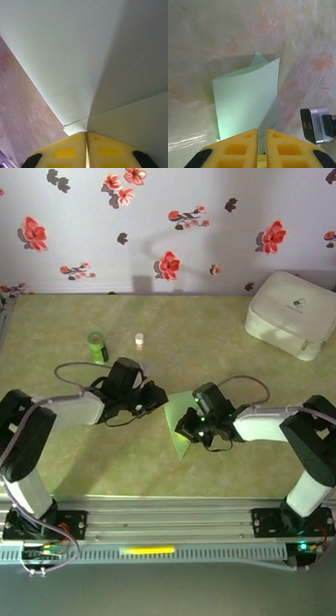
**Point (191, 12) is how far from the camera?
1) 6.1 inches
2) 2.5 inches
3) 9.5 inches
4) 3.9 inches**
4) 3.9 inches

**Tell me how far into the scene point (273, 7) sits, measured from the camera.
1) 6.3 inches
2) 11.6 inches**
1) 6.3 inches

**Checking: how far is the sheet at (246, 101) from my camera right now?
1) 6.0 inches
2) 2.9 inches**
1) 6.0 inches

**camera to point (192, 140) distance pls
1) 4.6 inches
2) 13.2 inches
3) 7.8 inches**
1) 4.6 inches

